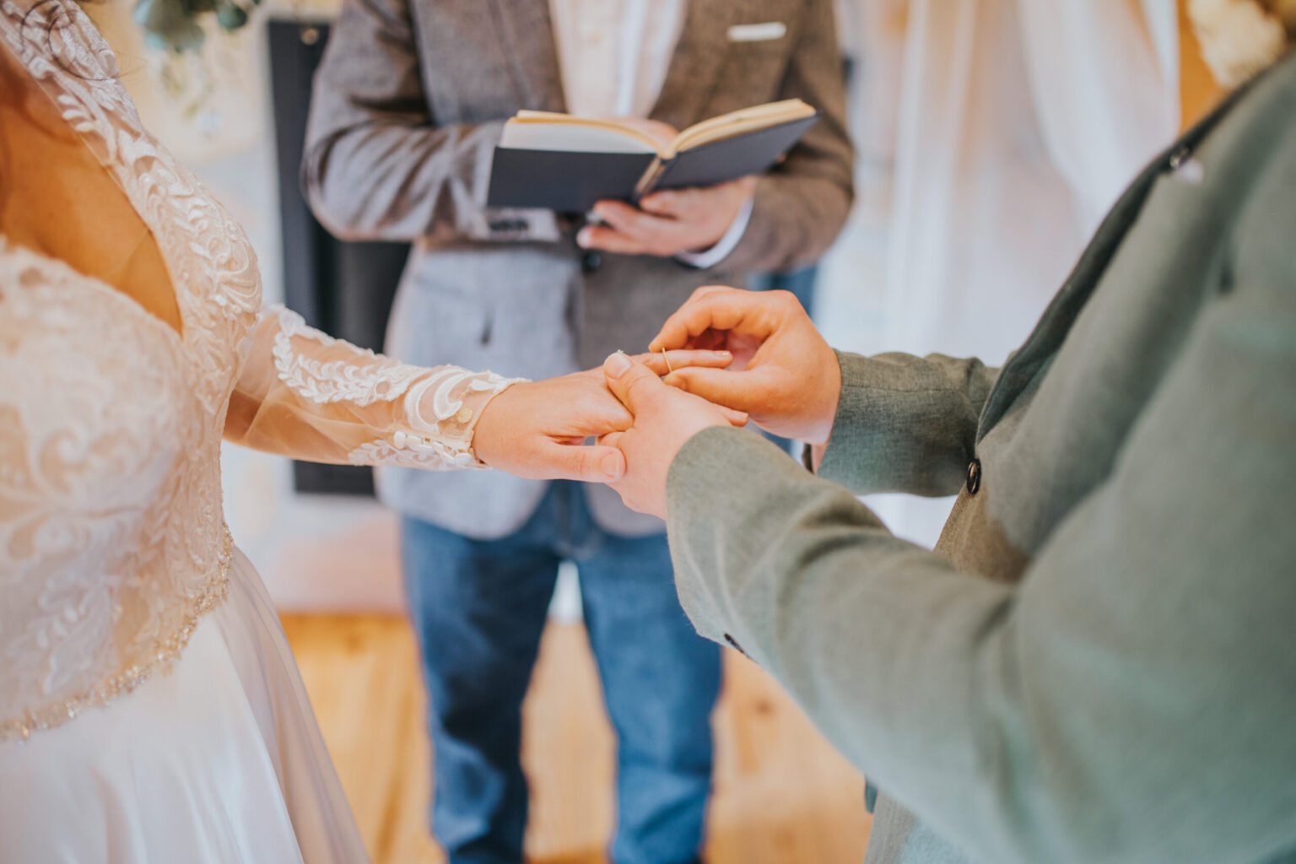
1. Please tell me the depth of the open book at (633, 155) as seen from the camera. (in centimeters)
76.7 centimeters.
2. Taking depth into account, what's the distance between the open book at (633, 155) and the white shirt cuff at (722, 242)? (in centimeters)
18.2 centimeters.
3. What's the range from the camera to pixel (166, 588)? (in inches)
22.5 inches.
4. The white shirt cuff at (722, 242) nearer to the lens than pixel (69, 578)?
No.
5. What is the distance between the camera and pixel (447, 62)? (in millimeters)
876 millimeters.
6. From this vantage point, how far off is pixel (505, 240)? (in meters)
0.918 meters.
